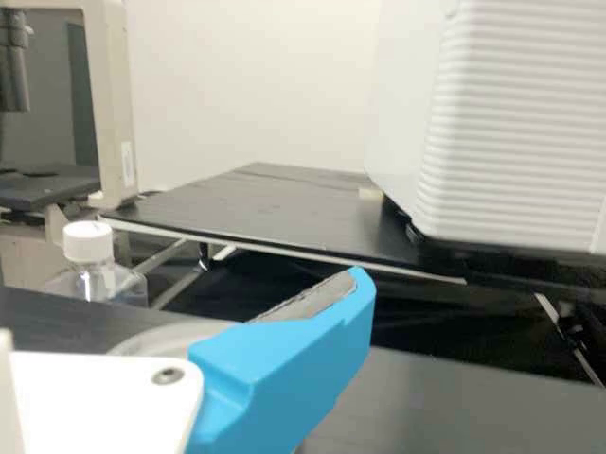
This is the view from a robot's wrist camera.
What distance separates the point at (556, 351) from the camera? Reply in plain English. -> Somewhere near 577mm.
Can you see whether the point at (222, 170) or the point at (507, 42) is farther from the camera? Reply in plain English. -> The point at (222, 170), by depth.
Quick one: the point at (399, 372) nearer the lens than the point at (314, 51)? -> Yes
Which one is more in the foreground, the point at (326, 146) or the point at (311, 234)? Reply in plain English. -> The point at (311, 234) sits closer.
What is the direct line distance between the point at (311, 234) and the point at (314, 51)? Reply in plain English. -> About 711mm, straight-line.
